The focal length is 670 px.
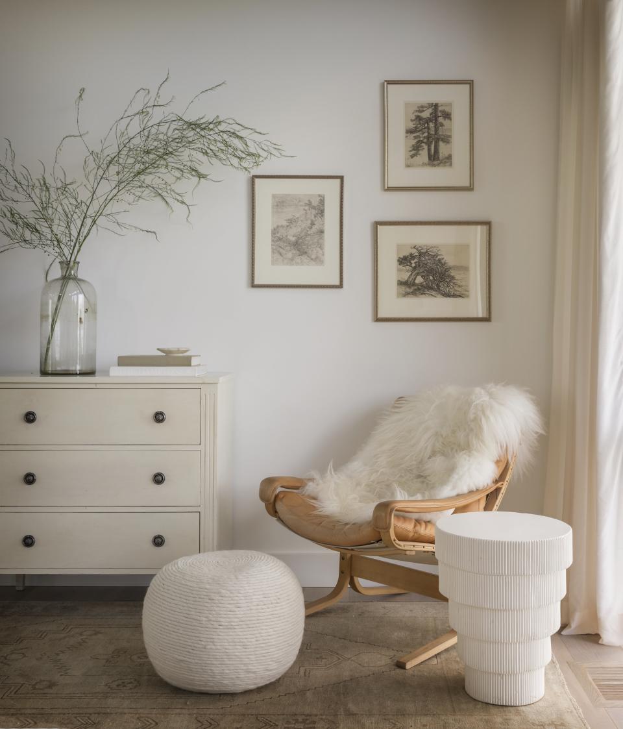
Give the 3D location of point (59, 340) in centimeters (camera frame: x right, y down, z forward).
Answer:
(-111, -11, 298)

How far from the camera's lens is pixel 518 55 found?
326 cm

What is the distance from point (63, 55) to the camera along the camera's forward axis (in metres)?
3.32

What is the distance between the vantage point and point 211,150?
329 cm

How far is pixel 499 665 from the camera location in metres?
2.08

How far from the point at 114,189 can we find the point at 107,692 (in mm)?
2256

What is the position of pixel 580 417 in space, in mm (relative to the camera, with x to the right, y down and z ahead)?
(1086, 215, 2725)

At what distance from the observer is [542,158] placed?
3260mm

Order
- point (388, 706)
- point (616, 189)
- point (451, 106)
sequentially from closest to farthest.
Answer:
point (388, 706)
point (616, 189)
point (451, 106)

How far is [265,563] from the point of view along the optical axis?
232 cm

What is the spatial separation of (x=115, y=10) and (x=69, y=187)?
90cm

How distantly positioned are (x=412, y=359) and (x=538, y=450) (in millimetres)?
750

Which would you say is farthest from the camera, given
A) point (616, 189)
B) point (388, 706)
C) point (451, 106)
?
point (451, 106)

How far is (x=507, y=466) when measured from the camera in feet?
8.73

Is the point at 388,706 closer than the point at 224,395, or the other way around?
the point at 388,706

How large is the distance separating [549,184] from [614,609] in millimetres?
1930

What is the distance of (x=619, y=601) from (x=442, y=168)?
6.77ft

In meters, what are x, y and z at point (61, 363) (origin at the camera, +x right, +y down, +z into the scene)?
(-1.10, -0.01, 2.97)

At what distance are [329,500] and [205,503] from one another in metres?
0.53

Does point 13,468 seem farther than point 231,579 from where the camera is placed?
Yes

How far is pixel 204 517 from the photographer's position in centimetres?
282

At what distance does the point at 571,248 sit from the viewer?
2.97 m

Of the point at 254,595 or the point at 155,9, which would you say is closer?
the point at 254,595
